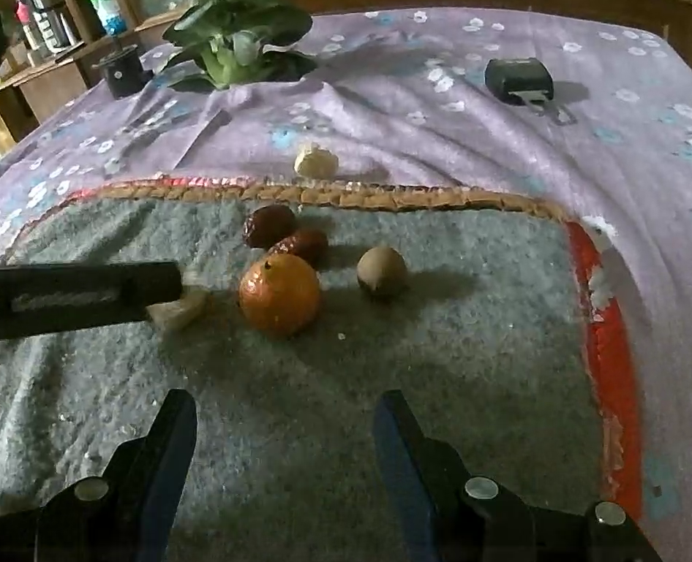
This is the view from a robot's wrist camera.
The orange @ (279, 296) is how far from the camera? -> around 0.177 m
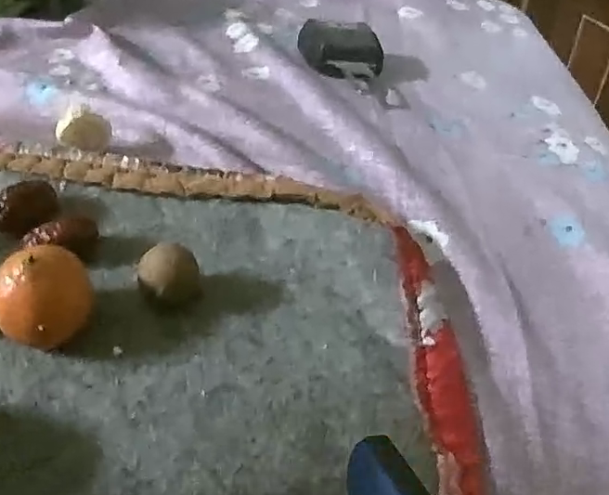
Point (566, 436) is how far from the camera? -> around 0.192 m
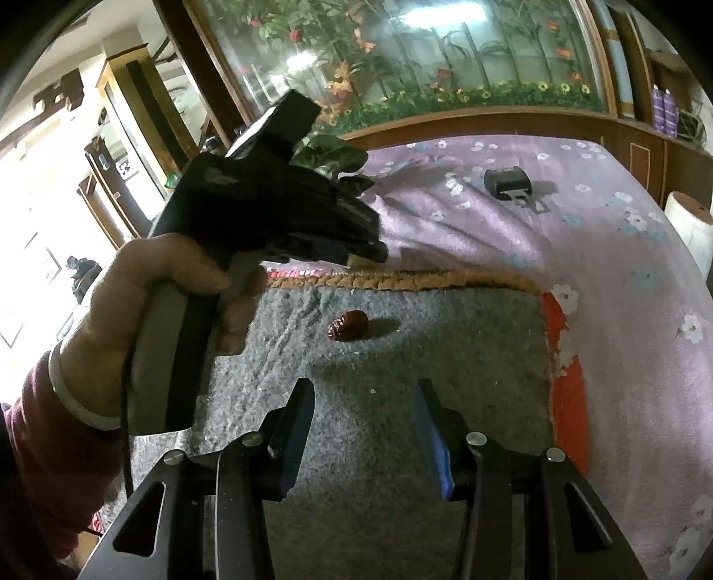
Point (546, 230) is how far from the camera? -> around 0.200 m
